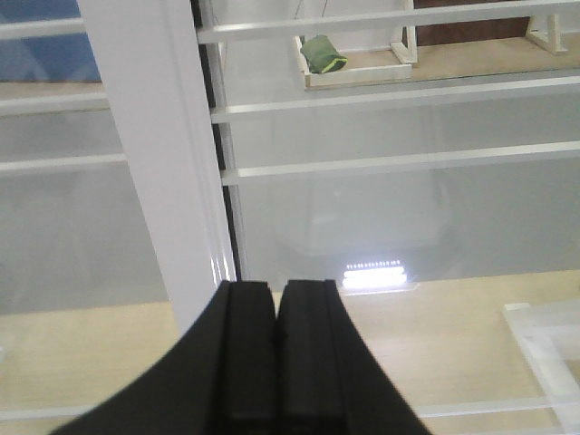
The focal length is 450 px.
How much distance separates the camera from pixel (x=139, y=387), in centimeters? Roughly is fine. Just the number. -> 7
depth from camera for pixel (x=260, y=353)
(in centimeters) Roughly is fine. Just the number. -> 9
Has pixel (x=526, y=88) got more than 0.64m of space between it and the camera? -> no
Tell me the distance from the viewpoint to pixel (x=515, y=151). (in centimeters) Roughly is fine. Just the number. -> 42
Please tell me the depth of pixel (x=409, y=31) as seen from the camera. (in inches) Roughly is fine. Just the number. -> 13
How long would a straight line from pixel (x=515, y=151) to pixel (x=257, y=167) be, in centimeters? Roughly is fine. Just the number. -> 24
